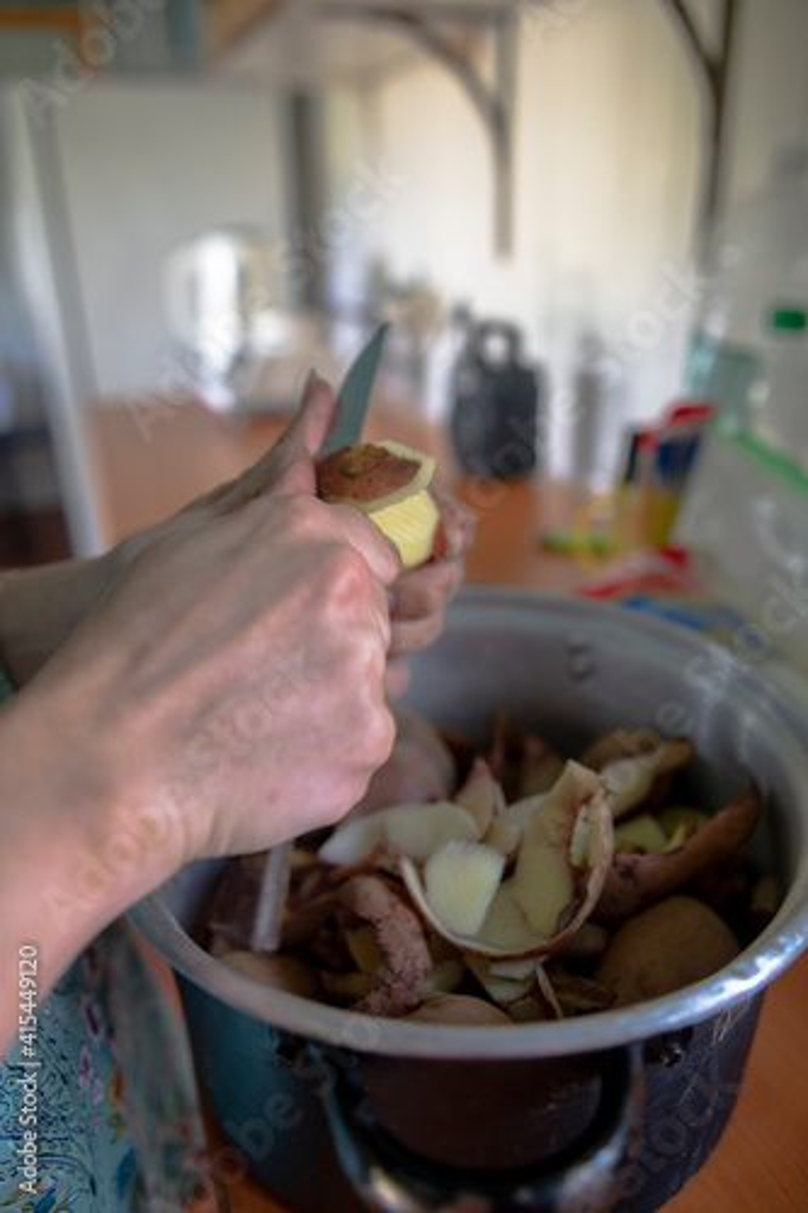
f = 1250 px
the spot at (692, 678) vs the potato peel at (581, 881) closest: The potato peel at (581, 881).
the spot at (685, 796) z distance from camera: 19.8 inches.
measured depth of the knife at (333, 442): 17.8 inches.
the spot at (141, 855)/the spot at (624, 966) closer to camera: The spot at (141, 855).
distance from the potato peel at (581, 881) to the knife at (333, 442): 7.0 inches.
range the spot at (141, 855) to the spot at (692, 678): 10.2 inches.
